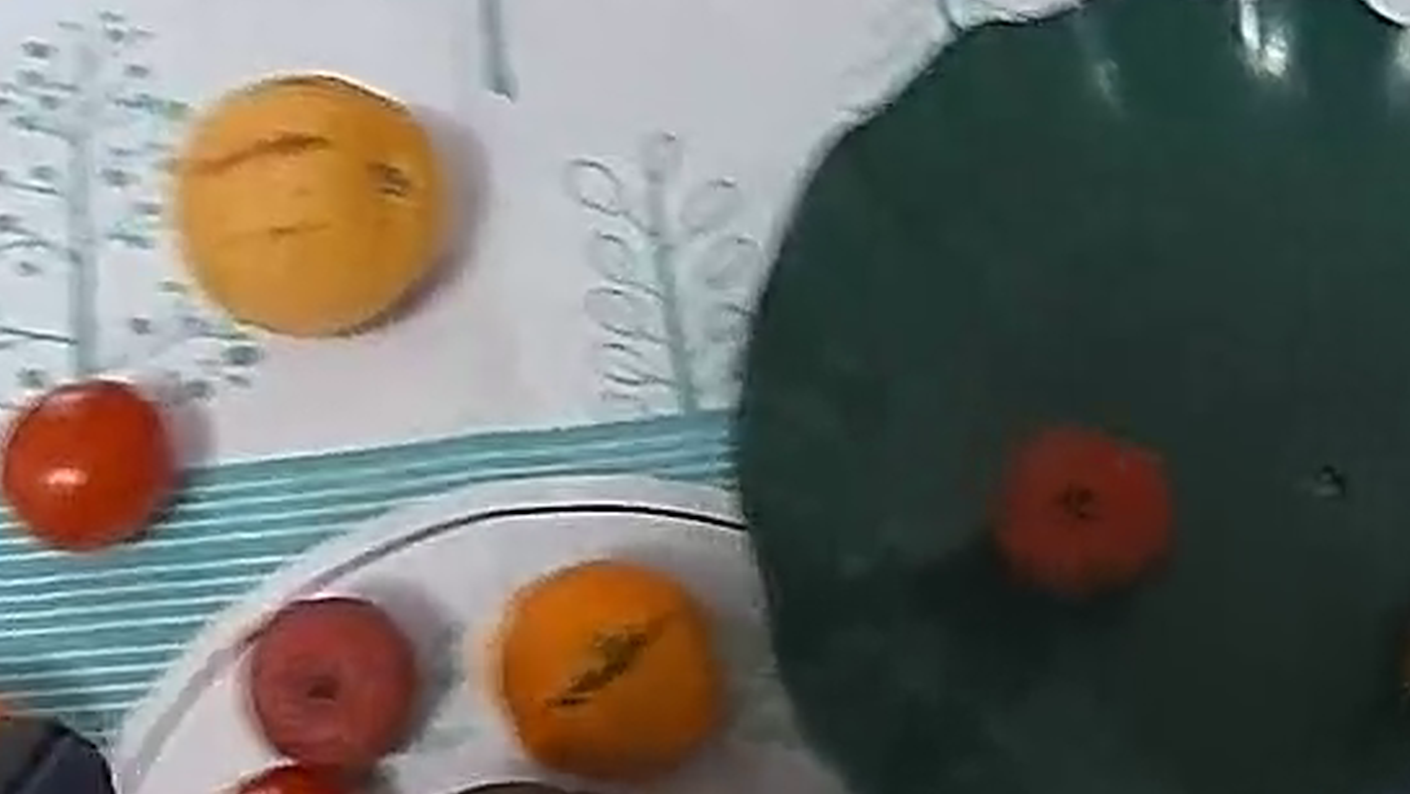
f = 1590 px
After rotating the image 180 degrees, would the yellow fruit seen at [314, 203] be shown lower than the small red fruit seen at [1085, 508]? yes
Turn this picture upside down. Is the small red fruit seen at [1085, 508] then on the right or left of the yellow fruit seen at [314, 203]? left
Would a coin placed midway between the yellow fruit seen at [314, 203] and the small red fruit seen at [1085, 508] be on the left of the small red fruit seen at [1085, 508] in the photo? yes
